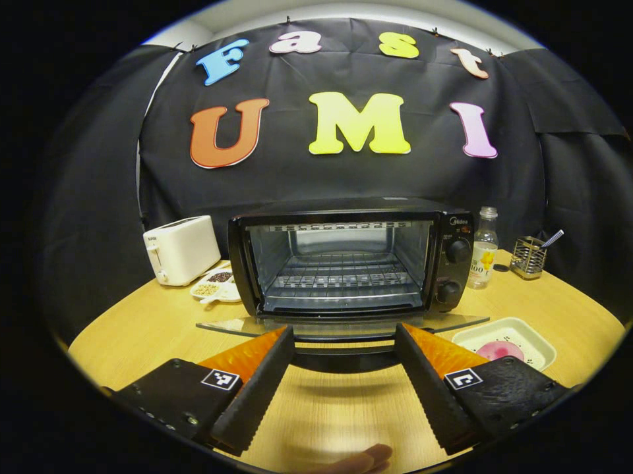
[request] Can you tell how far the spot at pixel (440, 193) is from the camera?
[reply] Maybe 56.7 cm.
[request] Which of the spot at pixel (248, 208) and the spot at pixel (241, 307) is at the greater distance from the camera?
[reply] The spot at pixel (248, 208) is further.
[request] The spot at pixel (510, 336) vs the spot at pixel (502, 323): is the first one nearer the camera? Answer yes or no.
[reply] yes
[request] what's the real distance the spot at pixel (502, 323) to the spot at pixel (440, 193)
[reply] Just about 49.5 cm.
